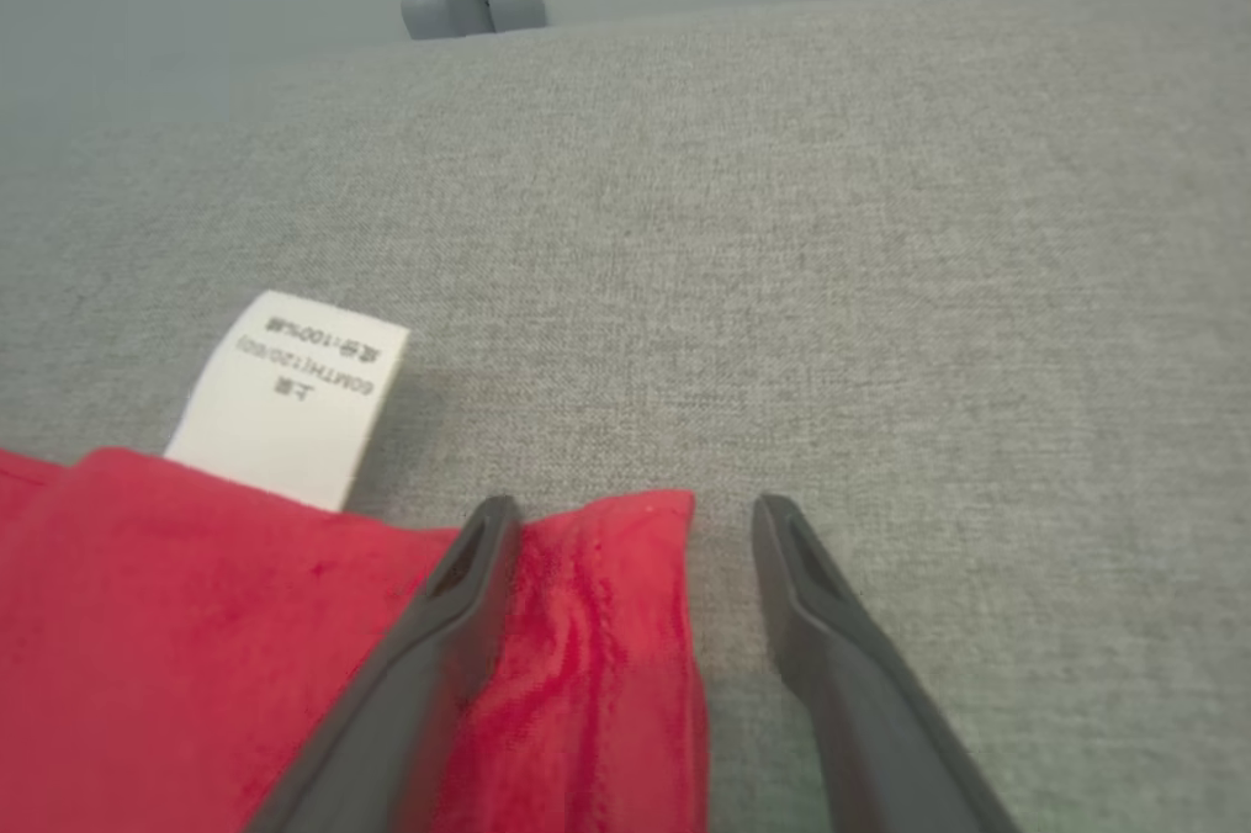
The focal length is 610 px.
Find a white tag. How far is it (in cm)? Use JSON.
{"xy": [297, 375], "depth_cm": 9.4}
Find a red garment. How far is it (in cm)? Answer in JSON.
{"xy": [111, 615], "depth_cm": 9.2}
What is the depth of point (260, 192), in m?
0.160
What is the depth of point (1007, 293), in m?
0.111
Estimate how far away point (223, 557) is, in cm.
9.5
